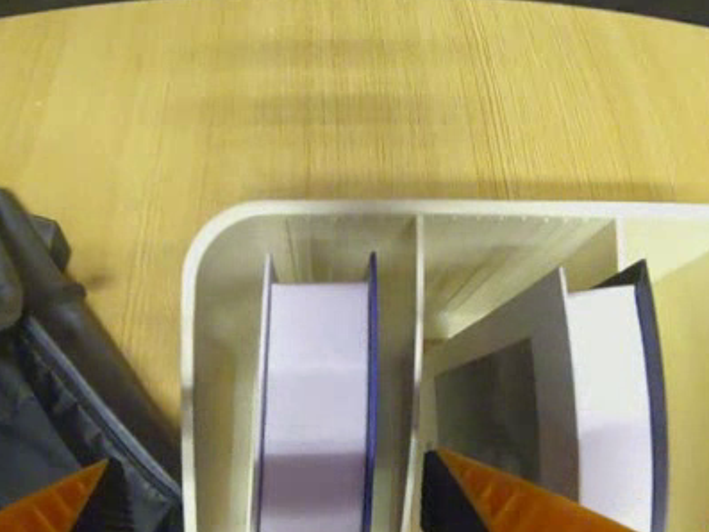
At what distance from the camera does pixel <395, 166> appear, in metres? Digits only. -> 0.414
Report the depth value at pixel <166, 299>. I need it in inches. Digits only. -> 14.8
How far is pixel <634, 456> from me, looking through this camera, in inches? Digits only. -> 5.5
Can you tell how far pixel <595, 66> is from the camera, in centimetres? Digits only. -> 45.3
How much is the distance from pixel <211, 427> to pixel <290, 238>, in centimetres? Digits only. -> 9.0
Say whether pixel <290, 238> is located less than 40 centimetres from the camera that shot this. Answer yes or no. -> Yes
